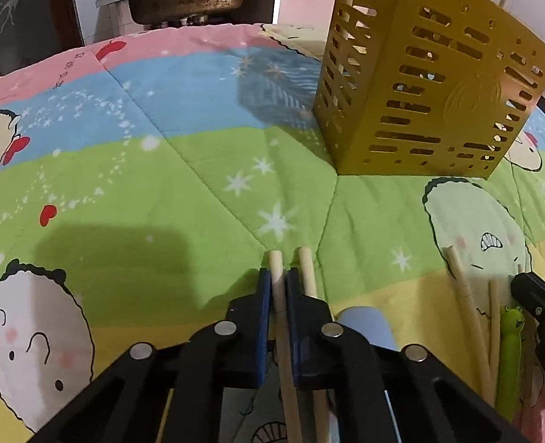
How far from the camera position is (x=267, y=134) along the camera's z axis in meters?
0.169

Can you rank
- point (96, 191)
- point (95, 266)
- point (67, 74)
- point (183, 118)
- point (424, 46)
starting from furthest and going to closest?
point (67, 74)
point (183, 118)
point (96, 191)
point (95, 266)
point (424, 46)

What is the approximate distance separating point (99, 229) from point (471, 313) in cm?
21.2

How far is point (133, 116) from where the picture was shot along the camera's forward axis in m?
0.169

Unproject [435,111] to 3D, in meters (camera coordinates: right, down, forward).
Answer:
(0.092, -0.061, 0.124)

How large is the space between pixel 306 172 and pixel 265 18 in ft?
3.321

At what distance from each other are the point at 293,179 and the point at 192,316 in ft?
0.301

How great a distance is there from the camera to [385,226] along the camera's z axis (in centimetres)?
14.2

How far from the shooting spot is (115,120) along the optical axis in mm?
166

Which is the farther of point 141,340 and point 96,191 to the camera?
point 96,191

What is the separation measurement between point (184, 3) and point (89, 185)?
0.917m

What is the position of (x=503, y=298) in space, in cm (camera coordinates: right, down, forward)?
(15.0, 5.3, 12.3)

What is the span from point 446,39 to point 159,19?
1.001 meters

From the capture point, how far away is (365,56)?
10.9 cm

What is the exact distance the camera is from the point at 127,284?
0.115 m

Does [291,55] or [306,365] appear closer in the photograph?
[306,365]

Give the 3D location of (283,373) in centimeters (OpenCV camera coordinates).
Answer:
(0.4, 6.3, 10.0)

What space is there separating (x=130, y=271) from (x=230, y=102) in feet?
0.437

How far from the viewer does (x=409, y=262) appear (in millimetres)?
131

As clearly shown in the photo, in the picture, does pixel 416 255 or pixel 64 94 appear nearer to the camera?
pixel 416 255

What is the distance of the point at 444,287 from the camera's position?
124 mm

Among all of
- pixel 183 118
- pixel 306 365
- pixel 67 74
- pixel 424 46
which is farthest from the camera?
pixel 67 74

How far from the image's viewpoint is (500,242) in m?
0.144
